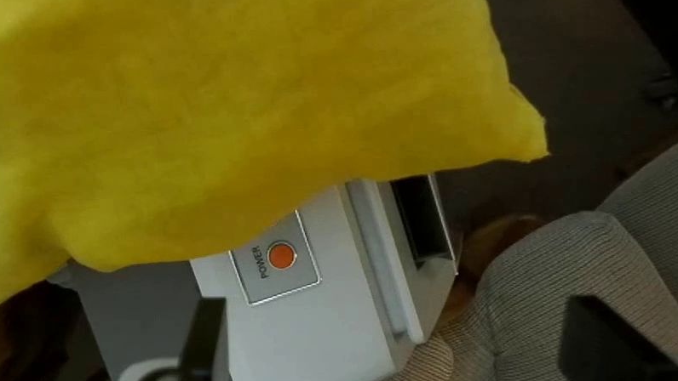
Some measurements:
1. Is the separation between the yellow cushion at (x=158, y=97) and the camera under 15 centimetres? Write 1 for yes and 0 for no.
0
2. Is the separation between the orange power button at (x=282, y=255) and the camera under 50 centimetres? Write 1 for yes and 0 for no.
1
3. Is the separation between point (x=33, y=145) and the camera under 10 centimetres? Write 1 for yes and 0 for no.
0
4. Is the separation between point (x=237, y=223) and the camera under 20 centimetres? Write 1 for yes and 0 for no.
0
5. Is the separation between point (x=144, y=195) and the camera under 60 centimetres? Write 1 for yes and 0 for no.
1
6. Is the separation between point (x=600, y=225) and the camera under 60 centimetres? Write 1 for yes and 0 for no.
0
